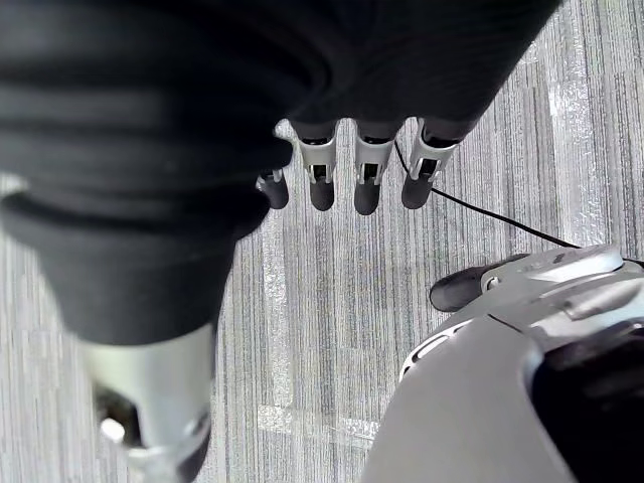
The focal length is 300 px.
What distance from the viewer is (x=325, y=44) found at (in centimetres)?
5.3

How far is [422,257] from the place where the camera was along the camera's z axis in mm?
585

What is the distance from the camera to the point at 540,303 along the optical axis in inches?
5.04

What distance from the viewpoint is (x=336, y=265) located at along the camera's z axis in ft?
2.097

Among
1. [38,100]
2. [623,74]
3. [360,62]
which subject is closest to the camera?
[38,100]

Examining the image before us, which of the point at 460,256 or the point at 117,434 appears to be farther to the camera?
the point at 460,256

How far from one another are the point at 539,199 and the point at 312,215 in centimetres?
42.5

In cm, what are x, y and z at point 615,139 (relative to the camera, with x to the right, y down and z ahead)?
(51.7, -19.6, 51.1)

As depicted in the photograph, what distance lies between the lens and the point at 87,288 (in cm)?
5.2

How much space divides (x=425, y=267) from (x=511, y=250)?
0.150 m

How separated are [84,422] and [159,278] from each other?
1152 mm

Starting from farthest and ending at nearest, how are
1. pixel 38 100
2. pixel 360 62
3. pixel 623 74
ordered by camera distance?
1. pixel 623 74
2. pixel 360 62
3. pixel 38 100

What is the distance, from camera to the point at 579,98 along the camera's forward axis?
1.733 ft

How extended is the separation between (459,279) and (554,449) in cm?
48.0

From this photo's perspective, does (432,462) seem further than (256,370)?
No

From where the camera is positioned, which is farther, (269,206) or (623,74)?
(623,74)

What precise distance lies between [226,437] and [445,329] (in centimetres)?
75.6

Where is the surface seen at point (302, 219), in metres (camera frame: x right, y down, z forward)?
(-0.025, -0.074, 0.668)

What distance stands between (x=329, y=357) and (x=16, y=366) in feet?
3.484

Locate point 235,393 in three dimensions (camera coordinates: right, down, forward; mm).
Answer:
(-183, 331, 716)

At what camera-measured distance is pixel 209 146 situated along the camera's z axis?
0.050 meters

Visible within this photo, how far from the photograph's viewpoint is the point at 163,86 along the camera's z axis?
0.139ft

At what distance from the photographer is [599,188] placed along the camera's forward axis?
0.520m
